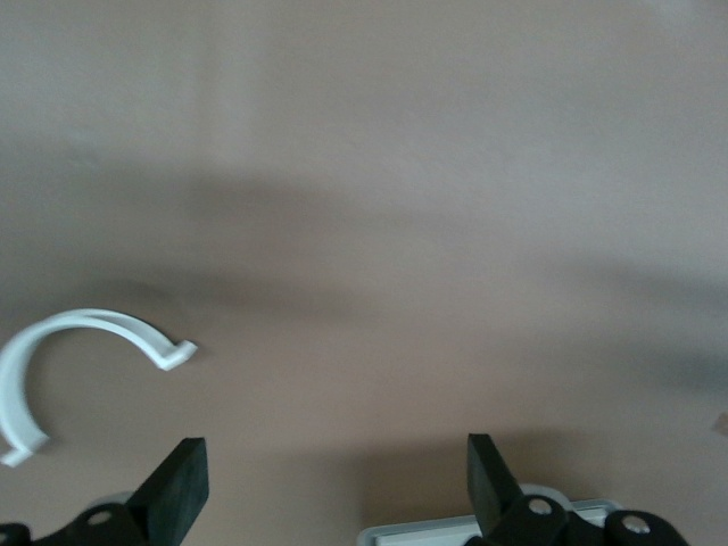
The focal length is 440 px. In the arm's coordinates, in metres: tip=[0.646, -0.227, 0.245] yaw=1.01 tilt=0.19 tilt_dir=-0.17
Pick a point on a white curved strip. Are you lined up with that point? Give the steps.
White curved strip: pixel (18, 427)
Where the gripper would land: (336, 275)
Offset right in the image ≈ -0.294 m
Offset up in the image ≈ -0.127 m
Image right, in the arm's axes = (cos(yaw), sin(yaw)) = (cos(1.01), sin(1.01)) = (0.532, 0.847)
Image up, in the arm's axes = (-sin(yaw), cos(yaw)) = (-0.847, 0.532)
Move = offset right × image right + offset up × image up = -0.294 × (0.532, 0.847) + (-0.127) × (-0.847, 0.532) = (-0.049, -0.317) m
New position = tip + move = (0.646, -0.227) + (-0.049, -0.317) = (0.597, -0.544) m
Distance to move = √((-0.049)² + (-0.317)²) = 0.321 m
Lined up (within 0.02 m)? 0.321 ≥ 0.02, so no
